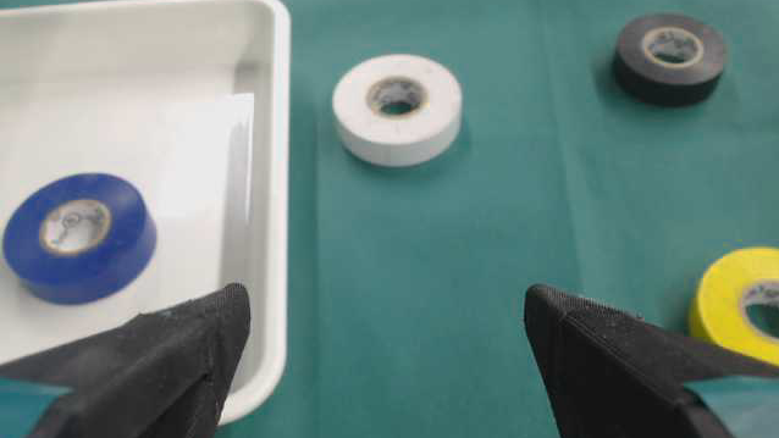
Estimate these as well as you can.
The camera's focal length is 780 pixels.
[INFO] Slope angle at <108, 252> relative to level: 3 degrees
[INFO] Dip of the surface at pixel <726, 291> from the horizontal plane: 2 degrees
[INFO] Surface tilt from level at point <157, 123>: 1 degree
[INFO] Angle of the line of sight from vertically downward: 39 degrees
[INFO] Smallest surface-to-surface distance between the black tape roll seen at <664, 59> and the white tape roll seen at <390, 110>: 9.9 centimetres
